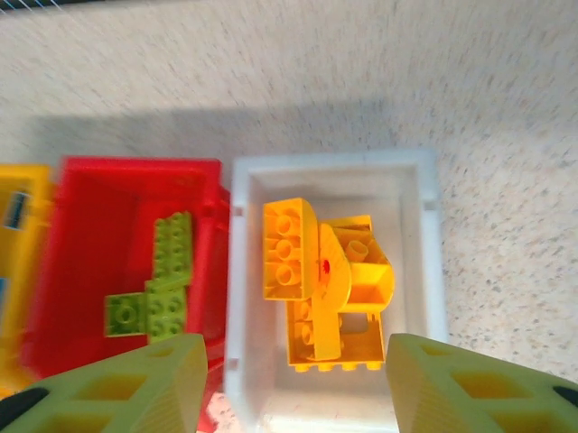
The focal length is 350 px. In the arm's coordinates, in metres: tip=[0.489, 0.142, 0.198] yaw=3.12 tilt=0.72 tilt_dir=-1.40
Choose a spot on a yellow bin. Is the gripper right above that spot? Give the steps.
Yellow bin: pixel (23, 299)
Spot straight below the gripper: (331, 326)
Error right in the image ~ -0.201 m
Error up in the image ~ 0.018 m
Image right, in the arm's axes = (cos(yaw), sin(yaw)) = (cos(3.12), sin(3.12)) = (-1.000, 0.022)
Image up, in the arm's axes = (-sin(yaw), cos(yaw)) = (-0.022, -1.000)
Move = error right * image right + error up * image up = -0.201 * (-1.000, 0.022) + 0.018 * (-0.022, -1.000) = (0.201, -0.022) m
Goal = tip + move = (0.489, 0.142) + (0.201, -0.022) = (0.690, 0.120) m
Length of the move = sqrt(0.201**2 + (-0.022)**2) = 0.202 m
Lined up (within 0.02 m)? 0.202 >= 0.02, so no
